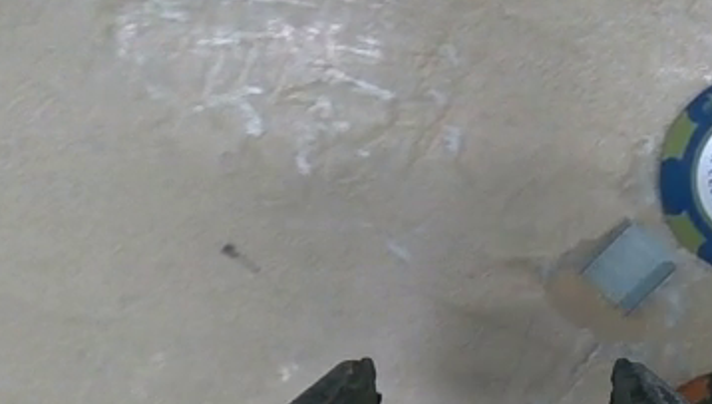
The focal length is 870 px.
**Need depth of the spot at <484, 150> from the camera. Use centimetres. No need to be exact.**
about 17cm

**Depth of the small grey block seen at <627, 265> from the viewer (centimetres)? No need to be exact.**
about 16cm

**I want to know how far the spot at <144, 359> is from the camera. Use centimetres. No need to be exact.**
about 19cm

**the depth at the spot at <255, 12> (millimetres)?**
about 174mm

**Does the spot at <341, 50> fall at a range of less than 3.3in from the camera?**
no

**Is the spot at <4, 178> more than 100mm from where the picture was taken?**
yes

